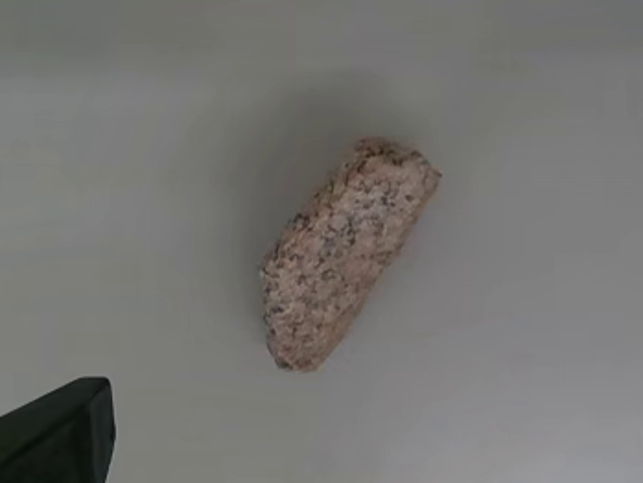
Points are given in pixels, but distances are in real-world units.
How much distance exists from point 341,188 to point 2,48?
107 mm

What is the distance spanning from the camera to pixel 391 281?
20.9 cm

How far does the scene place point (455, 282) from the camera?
209mm

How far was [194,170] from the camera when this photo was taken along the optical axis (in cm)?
20.6

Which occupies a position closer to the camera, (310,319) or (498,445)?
(310,319)

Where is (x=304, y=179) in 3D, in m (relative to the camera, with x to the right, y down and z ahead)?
(-0.005, -0.017, 0.206)

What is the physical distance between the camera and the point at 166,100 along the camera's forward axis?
204 millimetres

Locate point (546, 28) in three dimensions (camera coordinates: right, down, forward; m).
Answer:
(0.060, -0.057, 0.200)

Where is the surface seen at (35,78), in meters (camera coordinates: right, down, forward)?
(-0.079, -0.045, 0.204)

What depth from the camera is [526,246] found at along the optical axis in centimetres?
20.7

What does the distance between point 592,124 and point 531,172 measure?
0.068ft

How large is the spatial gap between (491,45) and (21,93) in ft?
0.427

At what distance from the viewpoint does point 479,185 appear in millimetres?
205

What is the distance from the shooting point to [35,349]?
213 millimetres

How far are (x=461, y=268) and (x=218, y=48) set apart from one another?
0.091 meters

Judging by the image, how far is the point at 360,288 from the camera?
18.5 cm

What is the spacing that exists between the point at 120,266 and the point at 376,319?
7.6 cm

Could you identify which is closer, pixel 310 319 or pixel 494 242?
pixel 310 319

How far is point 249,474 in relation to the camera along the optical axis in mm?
217

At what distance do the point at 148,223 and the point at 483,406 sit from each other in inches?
4.38
